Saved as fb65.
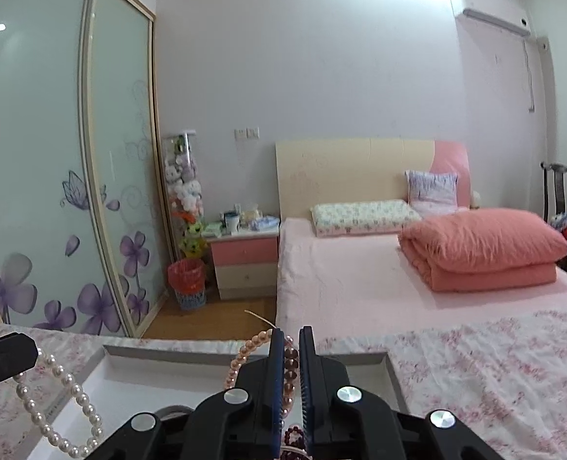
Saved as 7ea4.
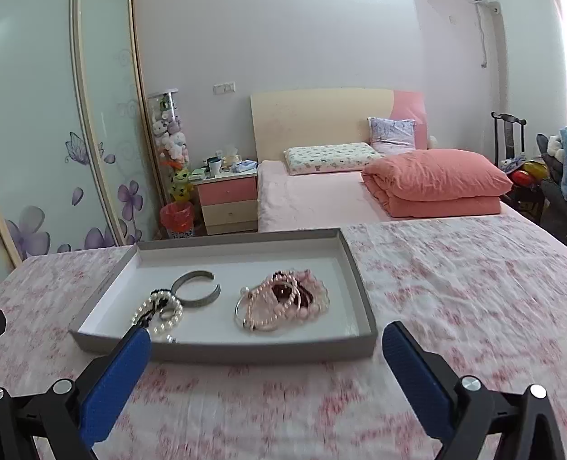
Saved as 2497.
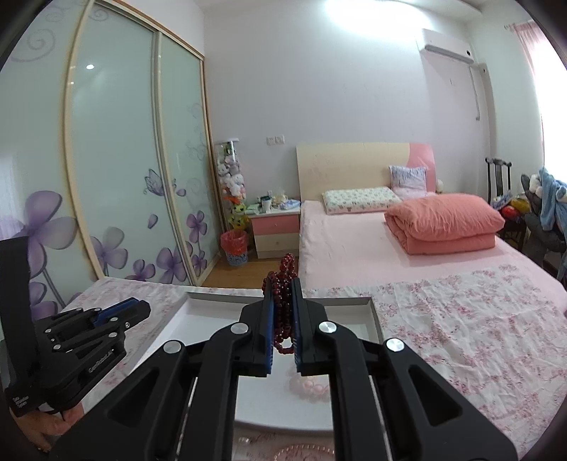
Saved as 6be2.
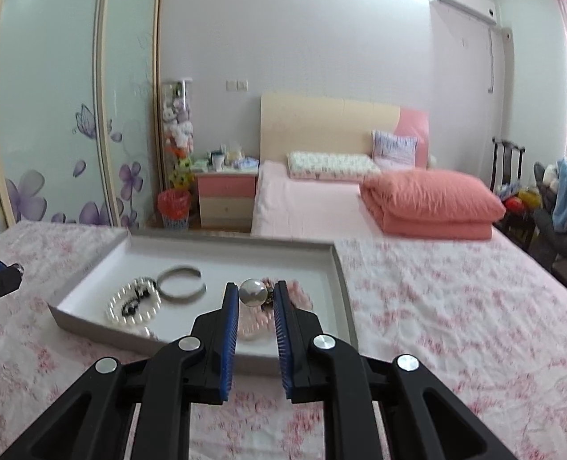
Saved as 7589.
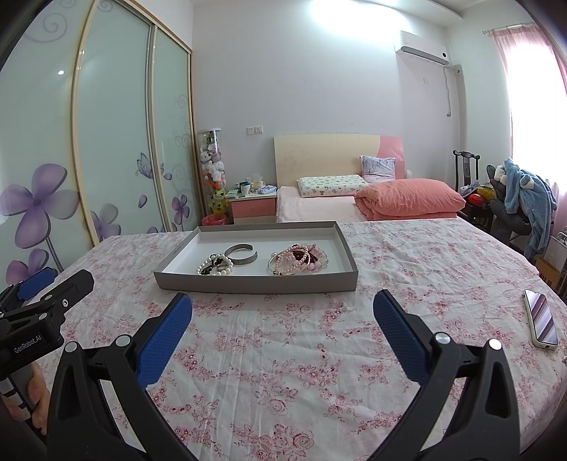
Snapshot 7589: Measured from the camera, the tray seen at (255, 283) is 0.3 m away.
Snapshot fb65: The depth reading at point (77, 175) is 1.2 m.
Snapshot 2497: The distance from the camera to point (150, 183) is 1.3 m.
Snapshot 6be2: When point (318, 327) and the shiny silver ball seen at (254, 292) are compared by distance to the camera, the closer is point (318, 327).
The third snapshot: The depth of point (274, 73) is 1.8 m.
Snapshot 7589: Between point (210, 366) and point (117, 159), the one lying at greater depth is point (117, 159).
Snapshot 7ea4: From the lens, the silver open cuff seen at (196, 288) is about 0.3 m away.
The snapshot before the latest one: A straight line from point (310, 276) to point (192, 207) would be 2.0 m long.
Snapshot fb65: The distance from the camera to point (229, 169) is 2.2 m.
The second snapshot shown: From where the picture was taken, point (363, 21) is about 1.8 m away.
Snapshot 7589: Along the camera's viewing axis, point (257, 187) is 2.2 m out.
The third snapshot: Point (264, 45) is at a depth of 1.7 m.
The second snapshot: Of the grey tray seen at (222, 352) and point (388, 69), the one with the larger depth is point (388, 69).
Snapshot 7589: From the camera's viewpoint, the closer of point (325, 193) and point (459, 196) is point (459, 196).
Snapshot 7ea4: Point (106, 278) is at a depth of 0.3 m.
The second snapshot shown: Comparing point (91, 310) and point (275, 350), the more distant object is point (91, 310).
